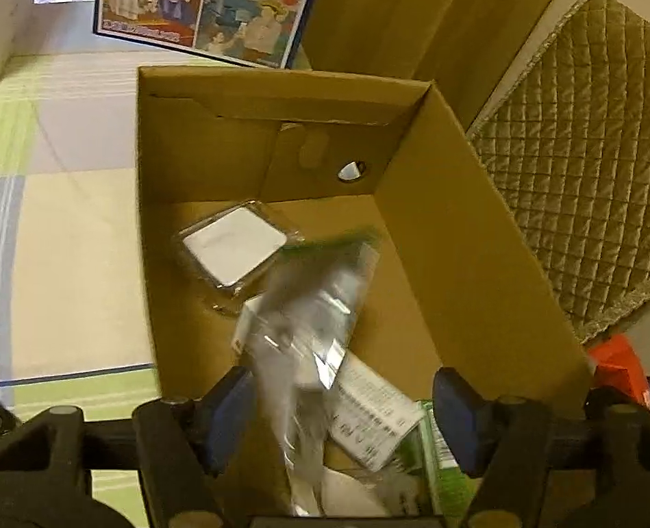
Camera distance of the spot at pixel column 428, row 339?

0.395 m

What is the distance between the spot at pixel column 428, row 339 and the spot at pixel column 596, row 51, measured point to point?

0.544 m

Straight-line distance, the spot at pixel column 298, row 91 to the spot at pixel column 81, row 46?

0.300 m

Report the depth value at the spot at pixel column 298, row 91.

0.329 m

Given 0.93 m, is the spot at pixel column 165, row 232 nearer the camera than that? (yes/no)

yes

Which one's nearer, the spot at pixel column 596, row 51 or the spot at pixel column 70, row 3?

the spot at pixel column 70, row 3

